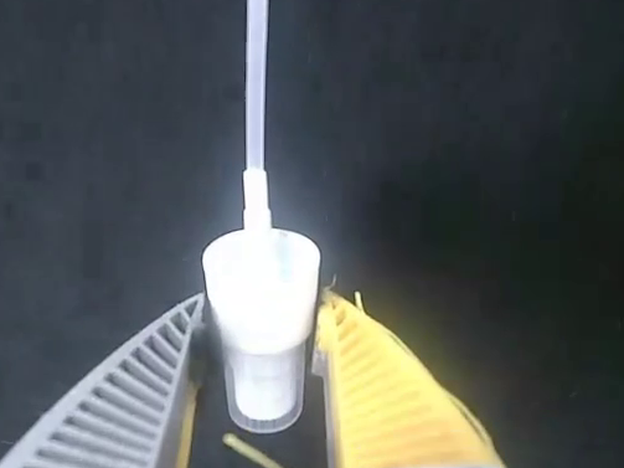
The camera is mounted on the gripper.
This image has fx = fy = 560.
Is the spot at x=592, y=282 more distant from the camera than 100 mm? Yes.
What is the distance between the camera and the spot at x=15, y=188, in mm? 194
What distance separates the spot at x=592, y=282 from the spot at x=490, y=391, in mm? 47
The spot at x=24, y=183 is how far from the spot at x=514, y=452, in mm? 189
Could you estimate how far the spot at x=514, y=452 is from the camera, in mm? 189
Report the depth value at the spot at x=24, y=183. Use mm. 194
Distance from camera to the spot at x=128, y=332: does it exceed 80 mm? Yes.
